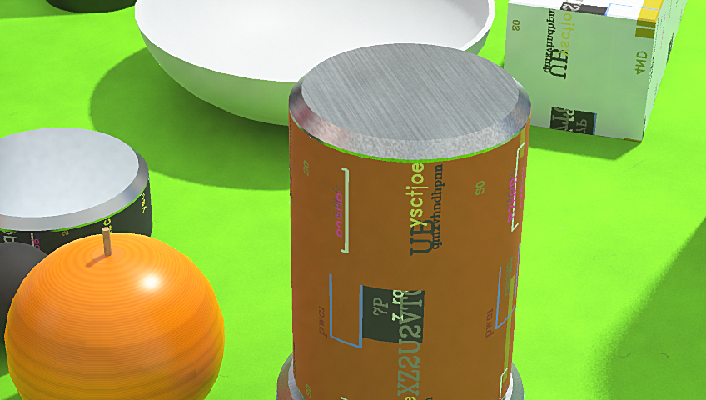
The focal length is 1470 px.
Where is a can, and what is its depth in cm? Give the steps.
Position in the image: (405, 224)
Edge pixels: (290, 221), (522, 221)
Size in the image = 522 - 290 = 232 px
Real size ≈ 7.2 cm
Depth = focal length × real size / size in the image = 1470 × 7.2 / 232 = 45.6 cm
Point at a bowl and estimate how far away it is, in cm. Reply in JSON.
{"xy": [290, 41], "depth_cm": 81.0}
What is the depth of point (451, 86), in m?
0.449
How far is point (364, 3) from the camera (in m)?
0.820
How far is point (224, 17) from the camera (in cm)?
80.4
